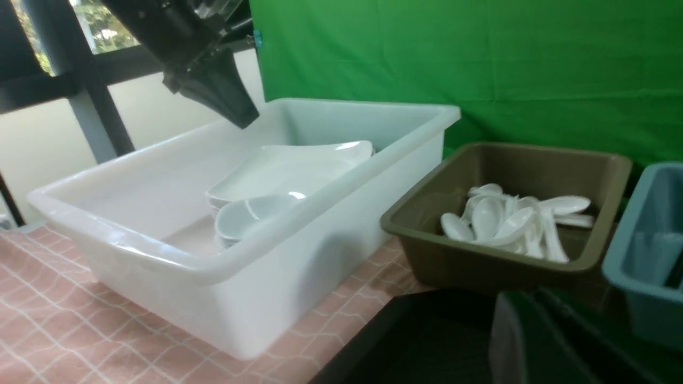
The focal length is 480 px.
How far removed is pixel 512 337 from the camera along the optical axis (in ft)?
0.296

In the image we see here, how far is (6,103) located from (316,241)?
723 millimetres

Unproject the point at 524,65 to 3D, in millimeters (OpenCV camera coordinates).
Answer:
(244, -192, 690)

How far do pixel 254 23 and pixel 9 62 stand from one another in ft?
1.521

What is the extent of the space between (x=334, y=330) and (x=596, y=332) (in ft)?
1.520

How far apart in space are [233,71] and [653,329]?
45.9 cm

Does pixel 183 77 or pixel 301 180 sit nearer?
pixel 183 77

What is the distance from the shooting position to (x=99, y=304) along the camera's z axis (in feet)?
2.171

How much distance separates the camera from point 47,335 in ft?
2.026

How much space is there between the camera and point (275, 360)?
1.656ft

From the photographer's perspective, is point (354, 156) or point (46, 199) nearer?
point (46, 199)

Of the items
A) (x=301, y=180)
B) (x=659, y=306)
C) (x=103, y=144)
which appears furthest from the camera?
(x=103, y=144)

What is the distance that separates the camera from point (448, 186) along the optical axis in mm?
671

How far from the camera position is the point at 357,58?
0.880 m

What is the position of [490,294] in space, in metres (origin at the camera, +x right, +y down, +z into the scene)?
(0.151, 0.102, 0.529)

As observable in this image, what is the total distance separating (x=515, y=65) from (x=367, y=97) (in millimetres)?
289

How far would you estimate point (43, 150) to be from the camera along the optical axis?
3.770ft

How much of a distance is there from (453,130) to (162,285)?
51.3 centimetres

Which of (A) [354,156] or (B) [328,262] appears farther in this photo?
(A) [354,156]

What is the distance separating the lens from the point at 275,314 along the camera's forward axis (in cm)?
51.8

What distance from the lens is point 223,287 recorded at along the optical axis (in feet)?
1.474

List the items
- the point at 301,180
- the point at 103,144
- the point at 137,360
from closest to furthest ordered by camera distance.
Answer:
1. the point at 137,360
2. the point at 301,180
3. the point at 103,144

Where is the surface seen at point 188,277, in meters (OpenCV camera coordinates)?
(-0.147, 0.069, 0.438)
